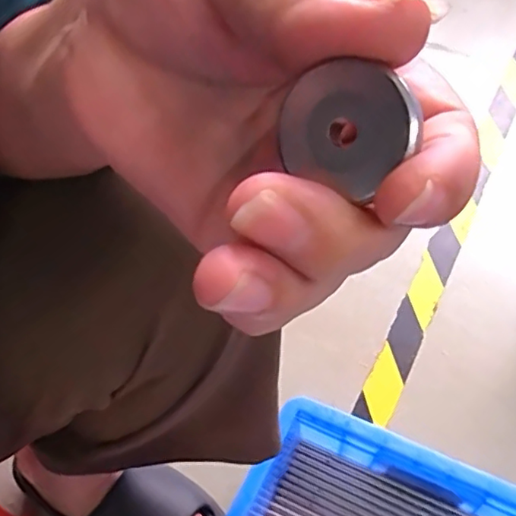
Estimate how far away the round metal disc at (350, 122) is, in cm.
11.6
